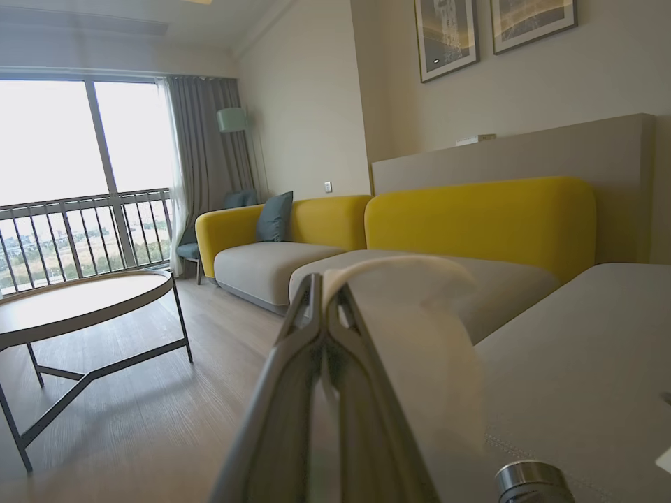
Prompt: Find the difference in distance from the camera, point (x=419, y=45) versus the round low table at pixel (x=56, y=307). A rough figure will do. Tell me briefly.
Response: Around 1.0 metres, I think.

